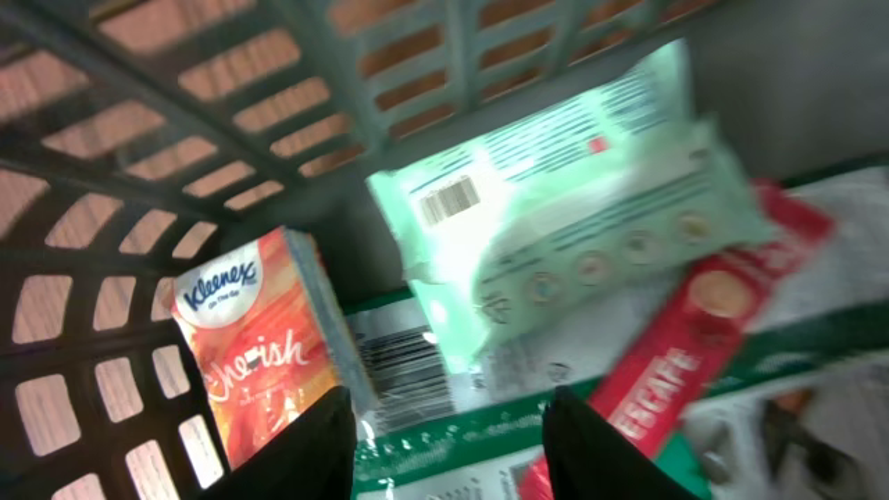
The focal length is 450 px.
**From the wrist camera's view, if the gripper slides left, is it moving toward or away from the packet @ (257, 317)?
A. away from B. toward**
B

**Would turning the camera right swing it away from or toward the pale green pouch?
A. toward B. away from**
A

**Counting sideways only, which of the packet @ (257, 317) or the pale green pouch sits farther from the left side of the frame?
A. the packet B. the pale green pouch**
B

